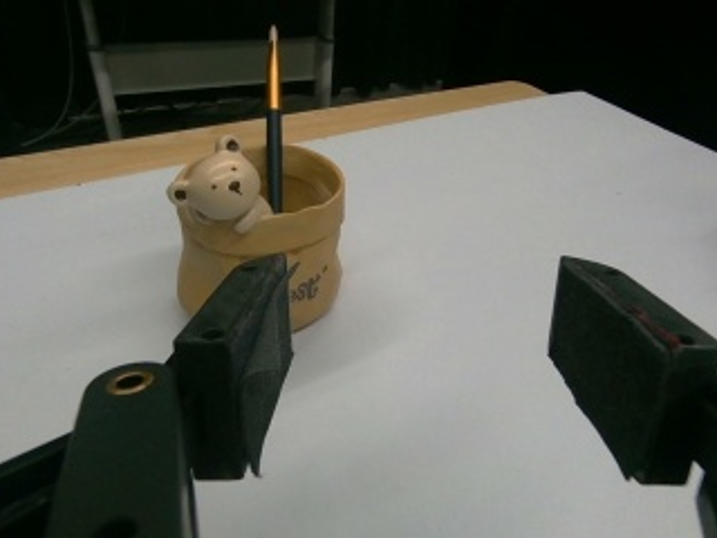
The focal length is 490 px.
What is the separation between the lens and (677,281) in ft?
1.093

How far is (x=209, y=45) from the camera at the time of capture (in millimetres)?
1554

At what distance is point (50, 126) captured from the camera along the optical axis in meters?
1.779

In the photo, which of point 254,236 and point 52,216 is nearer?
point 254,236

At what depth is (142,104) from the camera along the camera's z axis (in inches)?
76.43

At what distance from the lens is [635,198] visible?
1.371 ft

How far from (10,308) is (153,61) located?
58.59 inches

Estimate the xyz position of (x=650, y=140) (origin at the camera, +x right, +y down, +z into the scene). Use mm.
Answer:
(325, -143, 527)

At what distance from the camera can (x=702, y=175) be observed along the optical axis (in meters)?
0.470

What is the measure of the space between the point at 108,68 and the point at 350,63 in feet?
3.642

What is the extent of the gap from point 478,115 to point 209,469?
0.516m

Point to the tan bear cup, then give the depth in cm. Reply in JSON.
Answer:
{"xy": [263, 238], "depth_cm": 21.0}

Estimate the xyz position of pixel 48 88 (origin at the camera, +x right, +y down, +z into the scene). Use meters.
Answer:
(-1.069, -0.623, 1.702)

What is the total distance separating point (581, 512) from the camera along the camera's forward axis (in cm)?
20.1

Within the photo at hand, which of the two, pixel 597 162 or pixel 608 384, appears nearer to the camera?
pixel 608 384

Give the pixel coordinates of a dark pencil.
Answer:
(272, 124)

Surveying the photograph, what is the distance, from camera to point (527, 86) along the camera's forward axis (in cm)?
68.6

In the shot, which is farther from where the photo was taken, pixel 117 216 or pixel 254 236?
pixel 117 216

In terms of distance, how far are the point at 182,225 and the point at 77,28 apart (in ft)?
6.011
